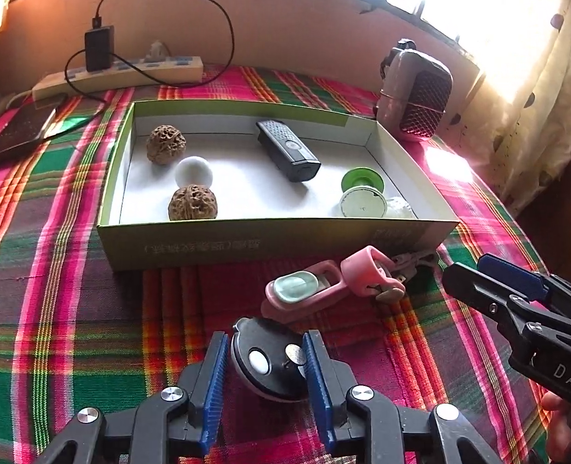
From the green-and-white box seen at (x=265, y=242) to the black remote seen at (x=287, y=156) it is 3 inches.
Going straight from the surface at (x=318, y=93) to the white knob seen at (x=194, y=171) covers 13 inches.
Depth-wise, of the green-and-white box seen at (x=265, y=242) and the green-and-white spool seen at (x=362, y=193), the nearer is the green-and-white box.
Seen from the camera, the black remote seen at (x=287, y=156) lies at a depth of 8 inches.
